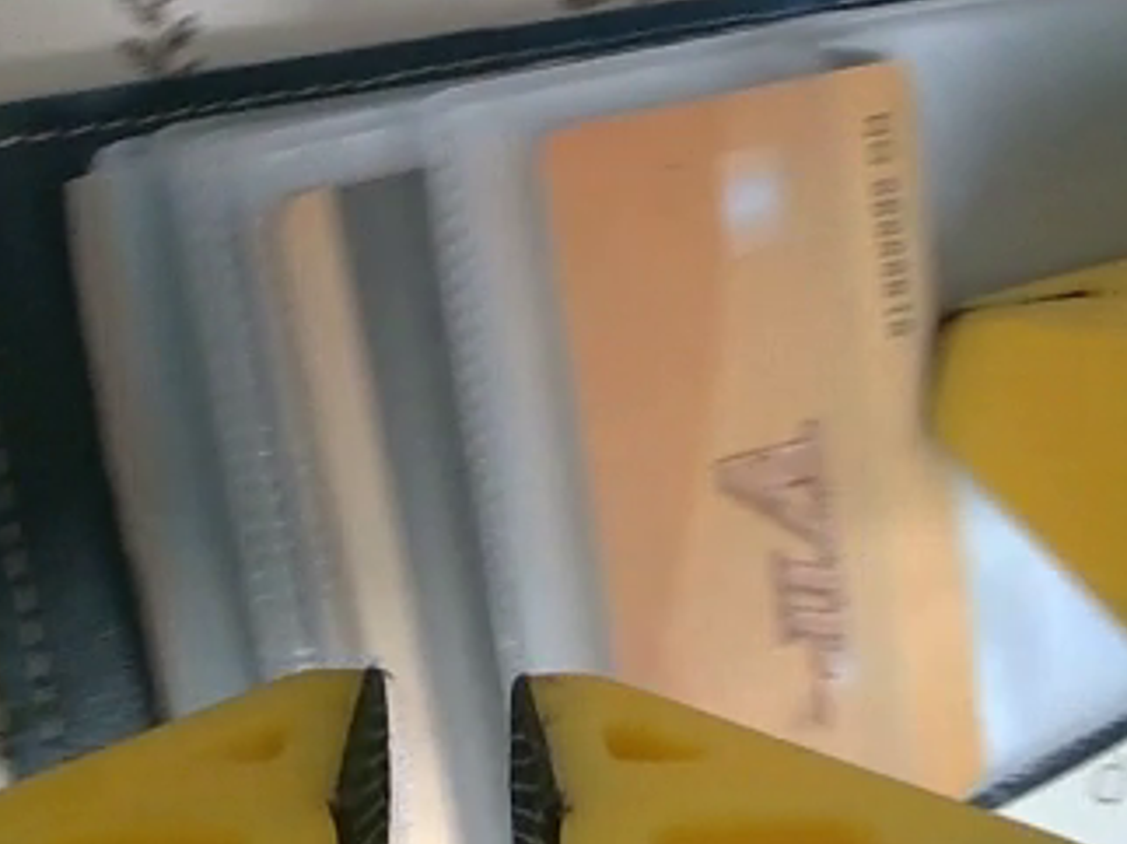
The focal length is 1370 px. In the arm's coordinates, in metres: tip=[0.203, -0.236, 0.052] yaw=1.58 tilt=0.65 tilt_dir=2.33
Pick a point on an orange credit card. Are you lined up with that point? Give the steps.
Orange credit card: pixel (736, 232)
Where the gripper would land if lowered straight down: (283, 619)
Error right in the image: about 0.047 m
Error up in the image: about 0.033 m
Image right, in the arm's axes = (cos(yaw), sin(yaw)) = (cos(1.58), sin(1.58)) = (-0.009, 1.000)
Image up, in the arm's axes = (-sin(yaw), cos(yaw)) = (-1.000, -0.009)
Move = error right * image right + error up * image up = 0.047 * (-0.009, 1.000) + 0.033 * (-1.000, -0.009) = (-0.033, 0.047) m
Target = tip + move = (0.203, -0.236) + (-0.033, 0.047) = (0.170, -0.189) m
Length of the move = sqrt((-0.033)^2 + 0.047^2) = 0.057 m
Lined up (within 0.02 m)? 0.057 >= 0.02, so no
